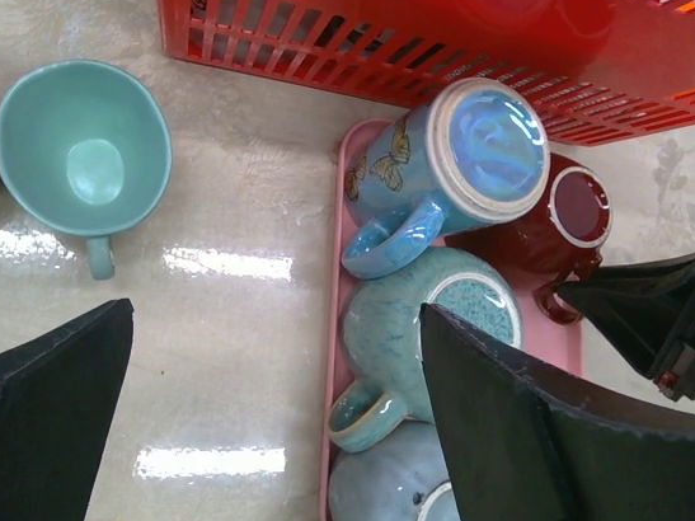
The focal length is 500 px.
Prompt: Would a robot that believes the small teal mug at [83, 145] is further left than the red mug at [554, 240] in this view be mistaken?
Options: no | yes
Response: no

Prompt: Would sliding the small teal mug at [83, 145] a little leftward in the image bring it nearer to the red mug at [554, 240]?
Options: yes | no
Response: no

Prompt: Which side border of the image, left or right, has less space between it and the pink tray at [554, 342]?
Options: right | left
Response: right

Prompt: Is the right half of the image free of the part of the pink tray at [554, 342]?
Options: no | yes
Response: no

